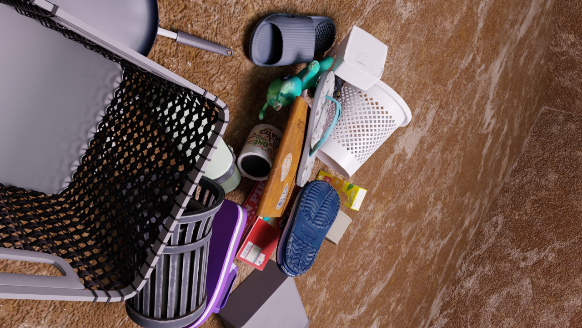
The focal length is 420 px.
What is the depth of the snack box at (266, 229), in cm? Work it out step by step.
Edge pixels: (262, 182), (249, 264)
Real size across the view ≈ 18.9 cm
Apparent size = √((262 - 249)² + (264 - 182)²) = 83 px
Depth = focal length · real size / apparent size = 420 · 18.9 / 83 = 95.6 cm
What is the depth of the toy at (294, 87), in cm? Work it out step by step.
Edge pixels: (258, 118), (332, 58)
Real size across the view ≈ 19.1 cm
Apparent size = √((332 - 258)² + (118 - 58)²) = 95 px
Depth = focal length · real size / apparent size = 420 · 19.1 / 95 = 84.4 cm
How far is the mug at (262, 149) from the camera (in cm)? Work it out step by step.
Edge pixels: (270, 124), (249, 178)
Real size across the view ≈ 11.7 cm
Apparent size = √((270 - 249)² + (178 - 124)²) = 58 px
Depth = focal length · real size / apparent size = 420 · 11.7 / 58 = 84.7 cm
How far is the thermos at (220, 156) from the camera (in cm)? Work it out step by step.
Edge pixels: (162, 89), (230, 191)
Real size across the view ≈ 21.6 cm
Apparent size = √((230 - 162)² + (191 - 89)²) = 123 px
Depth = focal length · real size / apparent size = 420 · 21.6 / 123 = 73.8 cm
